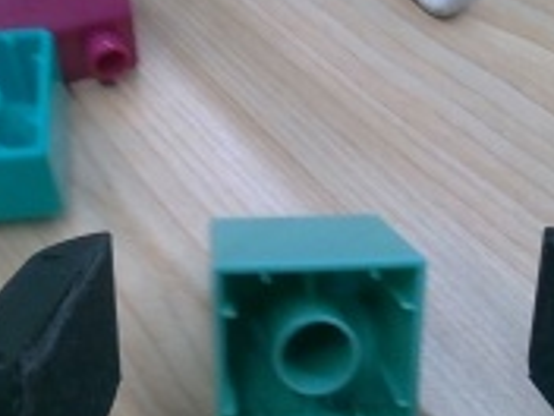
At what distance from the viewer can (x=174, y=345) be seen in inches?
4.87

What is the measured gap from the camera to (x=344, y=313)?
97 mm

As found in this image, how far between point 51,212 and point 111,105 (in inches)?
1.30

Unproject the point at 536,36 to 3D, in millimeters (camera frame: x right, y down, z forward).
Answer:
(67, -44, 179)

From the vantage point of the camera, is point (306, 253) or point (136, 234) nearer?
point (306, 253)

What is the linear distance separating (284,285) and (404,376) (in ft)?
0.077

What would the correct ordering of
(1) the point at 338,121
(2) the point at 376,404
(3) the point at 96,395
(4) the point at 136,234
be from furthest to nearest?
(1) the point at 338,121 → (4) the point at 136,234 → (2) the point at 376,404 → (3) the point at 96,395

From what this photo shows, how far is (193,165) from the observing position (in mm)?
147

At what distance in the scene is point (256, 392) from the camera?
0.365 feet

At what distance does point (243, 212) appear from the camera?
0.141 metres

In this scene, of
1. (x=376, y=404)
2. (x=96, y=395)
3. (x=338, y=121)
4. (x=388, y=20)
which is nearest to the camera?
(x=96, y=395)

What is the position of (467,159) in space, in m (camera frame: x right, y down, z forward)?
(0.042, -0.011, 0.153)

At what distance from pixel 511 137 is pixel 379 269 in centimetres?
8.4

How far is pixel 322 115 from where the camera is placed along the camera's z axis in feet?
0.518

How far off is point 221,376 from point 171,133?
0.065m

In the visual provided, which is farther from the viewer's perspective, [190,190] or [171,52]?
[171,52]

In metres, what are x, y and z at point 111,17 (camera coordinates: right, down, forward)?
(-0.036, -0.042, 0.151)

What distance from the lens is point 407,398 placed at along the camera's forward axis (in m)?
0.104

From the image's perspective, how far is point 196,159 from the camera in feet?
0.486

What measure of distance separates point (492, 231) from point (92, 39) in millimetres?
96

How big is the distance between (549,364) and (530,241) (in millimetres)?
52

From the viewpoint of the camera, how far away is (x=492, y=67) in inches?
6.73
